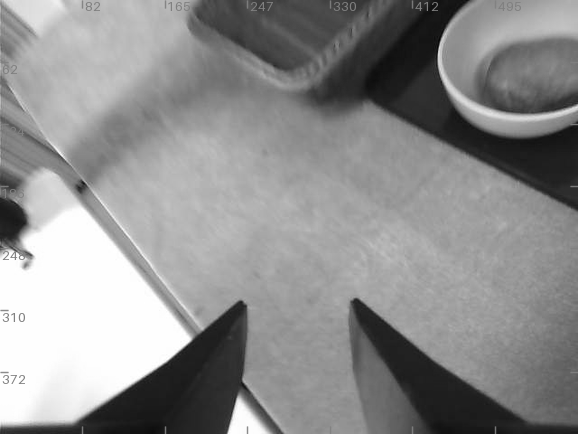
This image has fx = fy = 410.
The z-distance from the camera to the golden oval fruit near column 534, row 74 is 28.2 cm.
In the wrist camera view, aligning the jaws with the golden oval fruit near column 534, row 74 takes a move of 16.4 cm to the right and 6.1 cm up.
